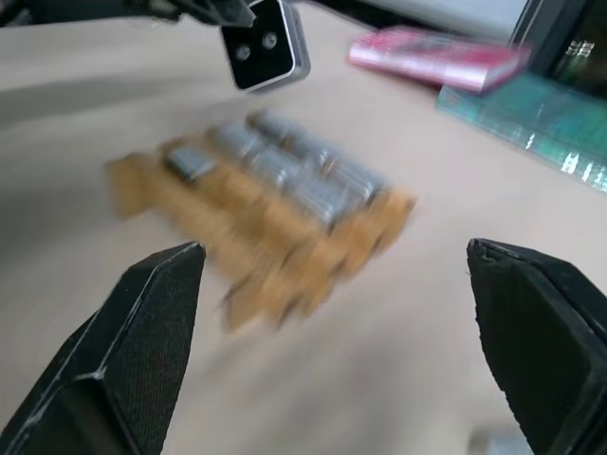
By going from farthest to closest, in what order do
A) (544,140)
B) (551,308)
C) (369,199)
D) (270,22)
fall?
(544,140)
(369,199)
(270,22)
(551,308)

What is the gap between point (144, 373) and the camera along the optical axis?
0.213 ft

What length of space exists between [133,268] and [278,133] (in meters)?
0.271

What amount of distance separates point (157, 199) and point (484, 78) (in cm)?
41.7

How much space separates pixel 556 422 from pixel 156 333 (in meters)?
0.073

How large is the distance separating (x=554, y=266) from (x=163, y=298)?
0.077 m

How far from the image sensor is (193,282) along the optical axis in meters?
0.094

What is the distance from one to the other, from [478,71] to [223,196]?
374 millimetres

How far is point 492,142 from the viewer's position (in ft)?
1.539

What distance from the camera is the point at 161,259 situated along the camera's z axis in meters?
0.082

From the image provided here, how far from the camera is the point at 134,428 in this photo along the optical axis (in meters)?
0.061

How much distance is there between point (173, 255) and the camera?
3.35 inches

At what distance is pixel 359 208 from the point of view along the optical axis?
28.0 centimetres

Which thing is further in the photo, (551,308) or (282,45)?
(282,45)

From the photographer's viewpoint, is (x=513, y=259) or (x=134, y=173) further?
(x=134, y=173)

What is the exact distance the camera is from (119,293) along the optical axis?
69mm

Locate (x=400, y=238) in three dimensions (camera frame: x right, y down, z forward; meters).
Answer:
(0.084, 0.011, 0.318)

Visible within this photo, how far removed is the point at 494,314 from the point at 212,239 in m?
0.201

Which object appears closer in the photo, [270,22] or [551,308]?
[551,308]

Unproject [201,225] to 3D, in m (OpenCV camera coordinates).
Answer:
(-0.069, 0.000, 0.260)

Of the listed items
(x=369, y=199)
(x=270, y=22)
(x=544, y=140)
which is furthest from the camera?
(x=544, y=140)

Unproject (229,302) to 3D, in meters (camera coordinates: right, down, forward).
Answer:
(-0.041, 0.045, 0.217)

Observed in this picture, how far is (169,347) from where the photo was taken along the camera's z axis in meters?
0.076
